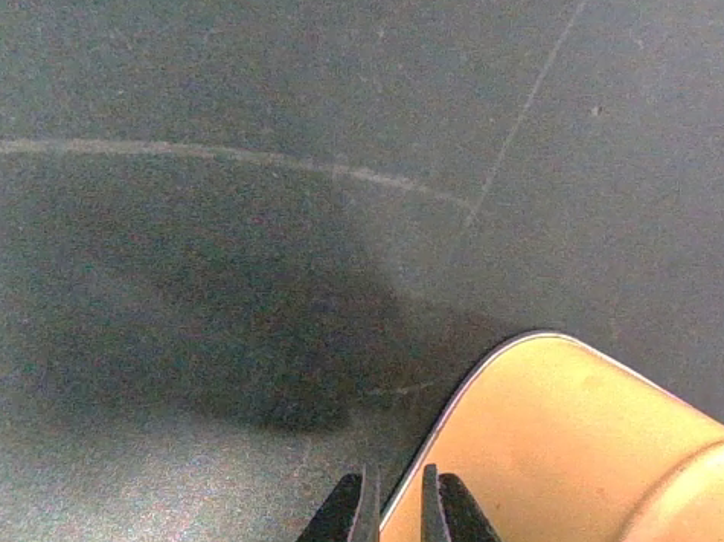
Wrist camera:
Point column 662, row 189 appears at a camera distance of 122 millimetres.
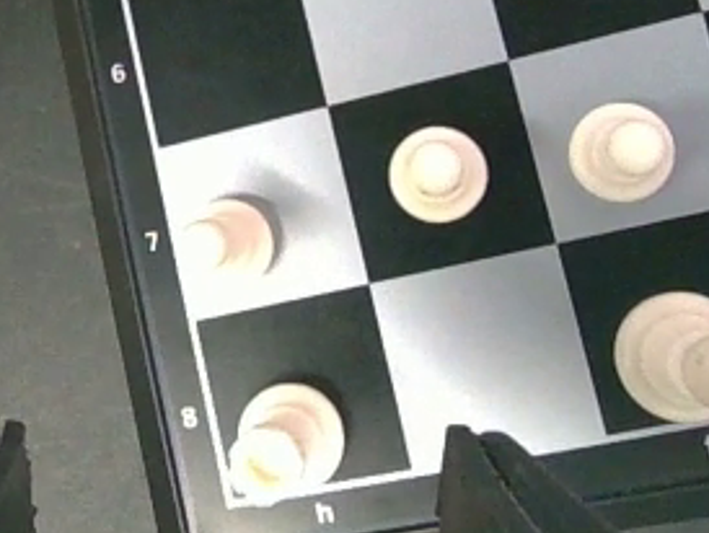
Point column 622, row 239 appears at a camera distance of 174 millimetres.
